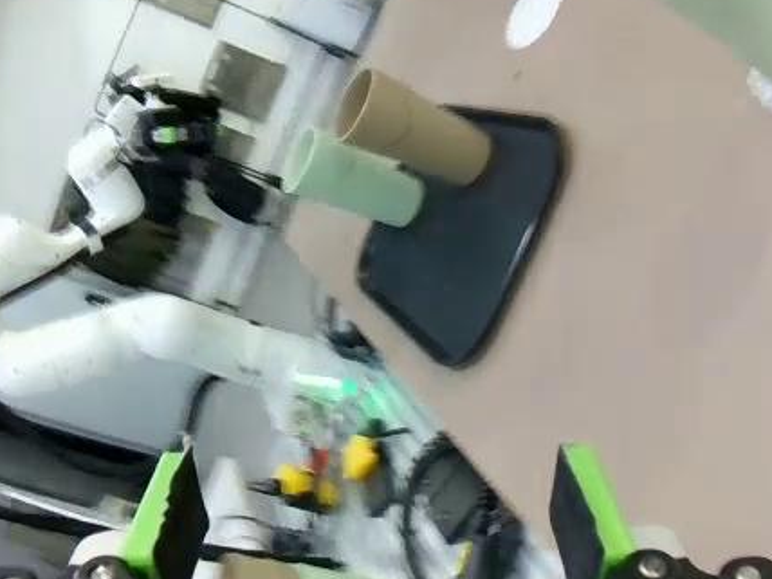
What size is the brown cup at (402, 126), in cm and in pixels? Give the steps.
Real size ≈ 17.3 cm
Endpoints: (343, 97), (485, 168)
Size in the image = sqrt((485 - 343)^2 + (168 - 97)^2) = 159 px
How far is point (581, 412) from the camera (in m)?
0.469
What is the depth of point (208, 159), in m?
4.186
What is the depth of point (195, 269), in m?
4.486
